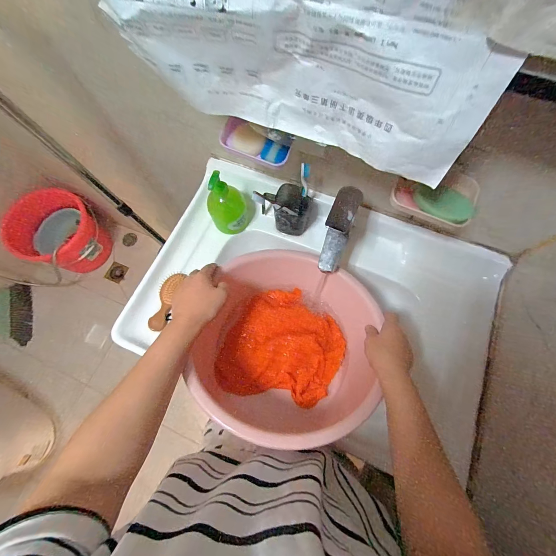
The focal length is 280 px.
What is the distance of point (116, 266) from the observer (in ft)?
4.855

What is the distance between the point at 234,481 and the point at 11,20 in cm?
85.7

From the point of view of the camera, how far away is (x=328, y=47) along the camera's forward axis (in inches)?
10.03

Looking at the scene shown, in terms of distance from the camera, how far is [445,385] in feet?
1.731

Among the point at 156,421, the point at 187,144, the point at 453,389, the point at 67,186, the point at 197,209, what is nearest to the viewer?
the point at 156,421

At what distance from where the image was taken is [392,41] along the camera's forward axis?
0.229 meters

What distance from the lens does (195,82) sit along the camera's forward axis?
34.2 centimetres

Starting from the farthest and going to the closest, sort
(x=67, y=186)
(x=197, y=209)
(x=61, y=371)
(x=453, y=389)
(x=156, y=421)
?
(x=61, y=371)
(x=67, y=186)
(x=197, y=209)
(x=453, y=389)
(x=156, y=421)

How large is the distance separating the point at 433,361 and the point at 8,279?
1714 mm

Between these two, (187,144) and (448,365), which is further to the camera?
(187,144)

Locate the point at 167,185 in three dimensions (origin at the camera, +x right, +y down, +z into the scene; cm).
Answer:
(-39.5, -33.0, 98.6)

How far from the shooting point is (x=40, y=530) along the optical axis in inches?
8.47

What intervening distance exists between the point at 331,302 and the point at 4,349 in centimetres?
159.2

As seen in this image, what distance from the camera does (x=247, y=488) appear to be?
0.975 ft

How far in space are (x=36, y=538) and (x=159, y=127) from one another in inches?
37.12

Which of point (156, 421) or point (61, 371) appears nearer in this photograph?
point (156, 421)

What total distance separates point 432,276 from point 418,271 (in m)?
0.029

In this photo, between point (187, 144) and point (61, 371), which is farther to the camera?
point (61, 371)

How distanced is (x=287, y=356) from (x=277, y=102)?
0.423 m

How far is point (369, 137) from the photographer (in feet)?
0.996

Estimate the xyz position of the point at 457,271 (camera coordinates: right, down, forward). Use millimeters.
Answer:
(376, -13, 577)

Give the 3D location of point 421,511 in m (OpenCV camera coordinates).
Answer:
(0.154, 0.251, 0.296)

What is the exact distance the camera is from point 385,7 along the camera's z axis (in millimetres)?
218
